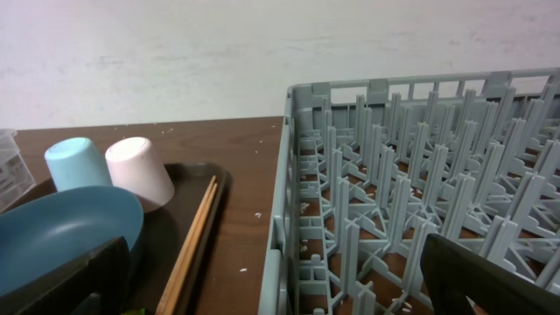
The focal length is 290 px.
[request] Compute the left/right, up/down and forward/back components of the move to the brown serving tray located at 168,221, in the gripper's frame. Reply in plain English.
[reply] In the end effector's own frame, reaching the brown serving tray located at 168,221 takes a move of 13.9 centimeters to the left, 15.2 centimeters down and 21.8 centimeters forward.
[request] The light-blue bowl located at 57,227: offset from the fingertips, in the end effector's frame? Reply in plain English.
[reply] Using the gripper's own axes, the move from the fingertips to the light-blue bowl located at 57,227 is 27.6 centimeters to the left, 15.5 centimeters down and 20.9 centimeters forward.
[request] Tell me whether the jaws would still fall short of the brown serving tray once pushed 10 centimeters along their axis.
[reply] yes
